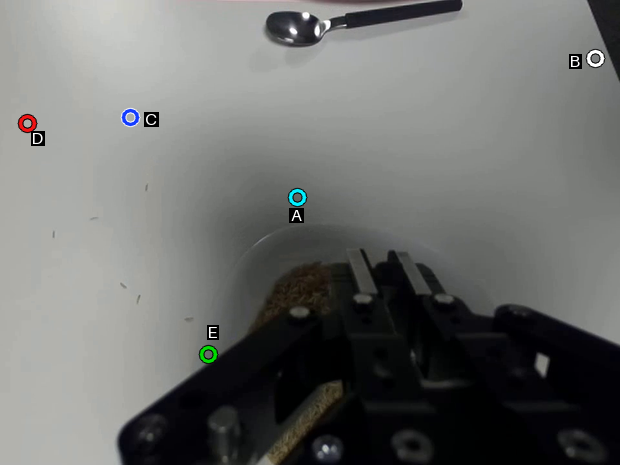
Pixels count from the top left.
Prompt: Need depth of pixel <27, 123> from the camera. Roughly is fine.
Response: 44 cm

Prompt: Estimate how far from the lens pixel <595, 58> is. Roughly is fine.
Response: 41 cm

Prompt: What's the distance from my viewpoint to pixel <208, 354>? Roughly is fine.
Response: 36 cm

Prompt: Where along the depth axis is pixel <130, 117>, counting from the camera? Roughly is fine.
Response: 43 cm

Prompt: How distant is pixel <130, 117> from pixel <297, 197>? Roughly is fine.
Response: 19 cm

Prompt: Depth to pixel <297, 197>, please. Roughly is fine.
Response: 39 cm

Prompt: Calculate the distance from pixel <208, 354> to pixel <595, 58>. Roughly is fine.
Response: 43 cm

